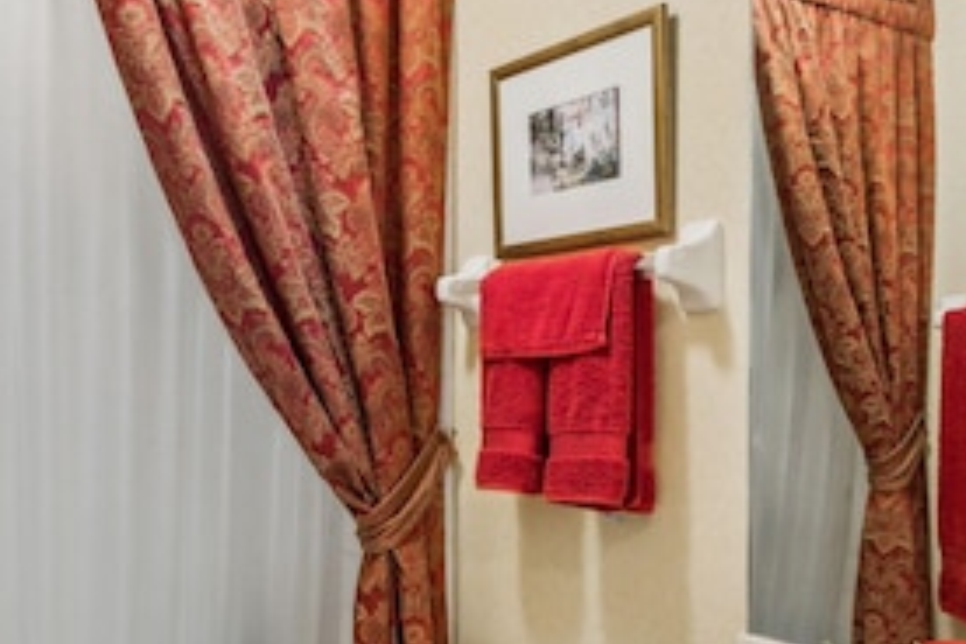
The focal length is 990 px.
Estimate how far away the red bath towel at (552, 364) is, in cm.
154.6
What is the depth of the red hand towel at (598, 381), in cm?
142.8
